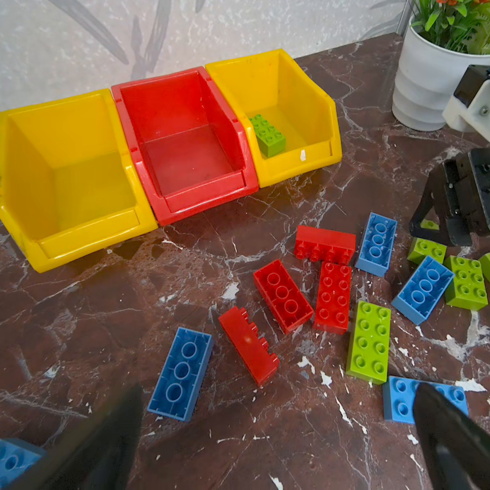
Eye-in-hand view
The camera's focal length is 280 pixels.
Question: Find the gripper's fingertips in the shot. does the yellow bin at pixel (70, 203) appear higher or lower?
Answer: higher

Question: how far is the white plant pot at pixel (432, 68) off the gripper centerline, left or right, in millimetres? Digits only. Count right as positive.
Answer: 205

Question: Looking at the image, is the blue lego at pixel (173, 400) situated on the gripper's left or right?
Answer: left

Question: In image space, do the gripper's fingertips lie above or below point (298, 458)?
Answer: above

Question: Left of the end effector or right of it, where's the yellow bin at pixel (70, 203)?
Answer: left

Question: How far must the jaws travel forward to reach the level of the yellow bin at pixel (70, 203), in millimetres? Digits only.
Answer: 266

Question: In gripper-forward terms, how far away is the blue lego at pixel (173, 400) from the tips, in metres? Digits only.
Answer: 0.081

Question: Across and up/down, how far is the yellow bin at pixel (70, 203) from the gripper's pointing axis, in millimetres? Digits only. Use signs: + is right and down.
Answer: (-258, 25)

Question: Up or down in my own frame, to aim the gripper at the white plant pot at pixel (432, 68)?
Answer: up

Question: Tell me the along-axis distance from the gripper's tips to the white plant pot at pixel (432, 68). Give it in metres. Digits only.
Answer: 0.356

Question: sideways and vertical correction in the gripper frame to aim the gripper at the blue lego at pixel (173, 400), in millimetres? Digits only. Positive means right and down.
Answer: (-83, 117)

